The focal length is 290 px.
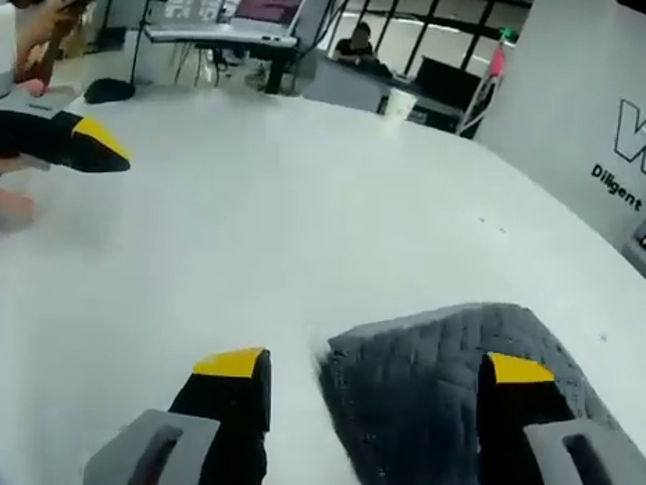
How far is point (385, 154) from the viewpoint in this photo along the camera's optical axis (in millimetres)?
458

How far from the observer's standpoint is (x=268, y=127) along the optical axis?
41.3cm

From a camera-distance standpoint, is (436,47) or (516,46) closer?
(516,46)

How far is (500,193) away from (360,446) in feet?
1.807

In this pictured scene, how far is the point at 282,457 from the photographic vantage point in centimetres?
10.4

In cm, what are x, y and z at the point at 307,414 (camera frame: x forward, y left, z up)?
(12.5, 1.0, -8.3)

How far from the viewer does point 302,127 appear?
45.4 cm

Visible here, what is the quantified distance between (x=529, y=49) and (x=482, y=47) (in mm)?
1203

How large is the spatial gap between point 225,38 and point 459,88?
3347mm

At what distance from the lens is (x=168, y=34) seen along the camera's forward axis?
307 mm

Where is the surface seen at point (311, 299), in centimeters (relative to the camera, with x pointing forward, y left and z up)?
(18.5, 0.7, -3.6)

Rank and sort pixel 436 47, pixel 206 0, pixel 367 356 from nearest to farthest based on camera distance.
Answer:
1. pixel 367 356
2. pixel 436 47
3. pixel 206 0

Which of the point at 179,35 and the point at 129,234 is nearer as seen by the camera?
the point at 129,234

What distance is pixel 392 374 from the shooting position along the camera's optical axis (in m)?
0.140

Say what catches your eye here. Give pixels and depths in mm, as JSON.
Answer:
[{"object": "towel", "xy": [418, 417], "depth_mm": 121}]

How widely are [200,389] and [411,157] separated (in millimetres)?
494

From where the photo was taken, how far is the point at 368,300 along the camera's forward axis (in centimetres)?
19.7

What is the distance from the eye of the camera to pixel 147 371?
0.380ft
